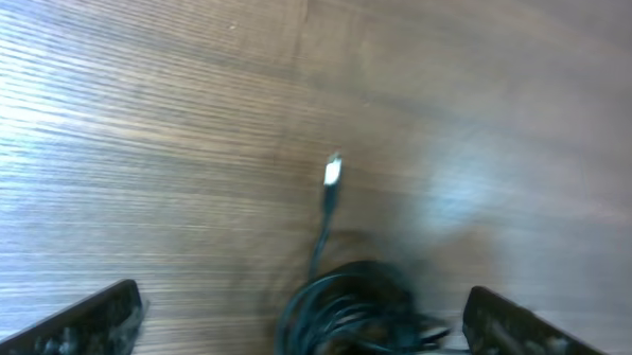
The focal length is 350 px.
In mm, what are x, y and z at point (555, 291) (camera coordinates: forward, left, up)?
(291, -202, -97)

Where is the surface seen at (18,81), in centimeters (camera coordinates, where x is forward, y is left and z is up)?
(14.6, 13.0, 4.2)

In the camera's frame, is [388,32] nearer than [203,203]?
No

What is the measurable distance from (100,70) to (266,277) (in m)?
0.13

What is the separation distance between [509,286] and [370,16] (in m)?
0.23

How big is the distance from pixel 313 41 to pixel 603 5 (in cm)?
27.3

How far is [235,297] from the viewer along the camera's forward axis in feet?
0.61

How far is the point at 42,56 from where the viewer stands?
0.490ft

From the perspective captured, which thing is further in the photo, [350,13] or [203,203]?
[350,13]

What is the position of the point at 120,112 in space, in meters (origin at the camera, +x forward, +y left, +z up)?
(0.162, 0.094, 0.031)

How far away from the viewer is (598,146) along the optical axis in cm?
30.3

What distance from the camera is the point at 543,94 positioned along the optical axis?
27.3 cm

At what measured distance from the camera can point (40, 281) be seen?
0.15 meters

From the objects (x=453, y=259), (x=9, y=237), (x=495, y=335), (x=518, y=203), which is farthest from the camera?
(x=518, y=203)

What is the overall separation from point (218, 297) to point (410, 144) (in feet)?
0.49

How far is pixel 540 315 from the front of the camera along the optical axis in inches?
11.25

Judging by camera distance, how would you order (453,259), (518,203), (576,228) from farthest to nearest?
(576,228), (518,203), (453,259)

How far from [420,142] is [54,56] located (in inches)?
8.08

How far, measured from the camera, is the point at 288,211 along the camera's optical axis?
0.20 metres

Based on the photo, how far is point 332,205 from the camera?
0.21 metres

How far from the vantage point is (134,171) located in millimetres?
165

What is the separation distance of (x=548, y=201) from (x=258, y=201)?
9.45 inches
